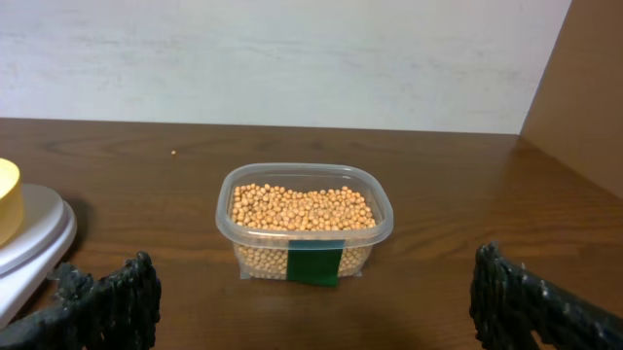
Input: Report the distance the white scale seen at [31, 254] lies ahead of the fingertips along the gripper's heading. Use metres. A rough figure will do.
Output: Depth-wise, along the approach, the white scale seen at [31, 254] lies in front of the fingers by 0.14m.
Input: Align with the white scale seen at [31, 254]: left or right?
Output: The white scale seen at [31, 254] lies to the gripper's left.
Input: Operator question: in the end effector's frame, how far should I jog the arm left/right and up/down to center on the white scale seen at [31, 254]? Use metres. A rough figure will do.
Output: The alignment correction needed for the white scale seen at [31, 254] in the tool frame is 0.23m to the left and 0.10m down.
